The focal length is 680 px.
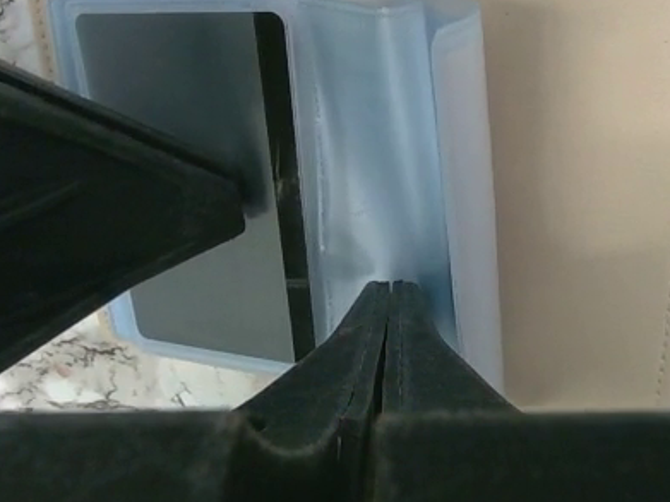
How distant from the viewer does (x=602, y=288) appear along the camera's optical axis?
0.447 feet

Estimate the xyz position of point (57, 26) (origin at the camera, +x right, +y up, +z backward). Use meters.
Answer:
(-0.066, 0.054, -0.167)

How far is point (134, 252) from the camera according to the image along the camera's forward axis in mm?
140

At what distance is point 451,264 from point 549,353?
33mm

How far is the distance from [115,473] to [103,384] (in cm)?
20.7

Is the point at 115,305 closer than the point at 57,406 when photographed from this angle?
Yes

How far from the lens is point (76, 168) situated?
0.127 m

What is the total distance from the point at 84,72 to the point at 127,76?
0.013 meters

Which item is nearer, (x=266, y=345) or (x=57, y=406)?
(x=266, y=345)

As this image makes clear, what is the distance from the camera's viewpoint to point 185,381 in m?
0.210

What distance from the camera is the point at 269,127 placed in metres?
0.148

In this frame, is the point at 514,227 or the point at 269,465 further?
the point at 514,227

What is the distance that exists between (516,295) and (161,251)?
0.076 metres

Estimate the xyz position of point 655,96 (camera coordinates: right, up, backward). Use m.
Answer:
(0.059, 0.028, -0.116)

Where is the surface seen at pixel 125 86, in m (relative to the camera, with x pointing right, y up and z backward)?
(-0.048, 0.038, -0.161)

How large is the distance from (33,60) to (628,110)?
0.498ft

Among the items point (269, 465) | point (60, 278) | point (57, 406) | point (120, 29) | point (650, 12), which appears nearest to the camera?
point (269, 465)

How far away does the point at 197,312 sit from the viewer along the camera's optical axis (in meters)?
0.182

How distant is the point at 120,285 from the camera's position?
140mm

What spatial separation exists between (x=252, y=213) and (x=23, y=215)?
0.166 feet

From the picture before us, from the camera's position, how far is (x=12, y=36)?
186 mm

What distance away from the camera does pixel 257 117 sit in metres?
0.149

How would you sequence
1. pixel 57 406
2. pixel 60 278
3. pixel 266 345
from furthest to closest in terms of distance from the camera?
pixel 57 406 > pixel 266 345 > pixel 60 278
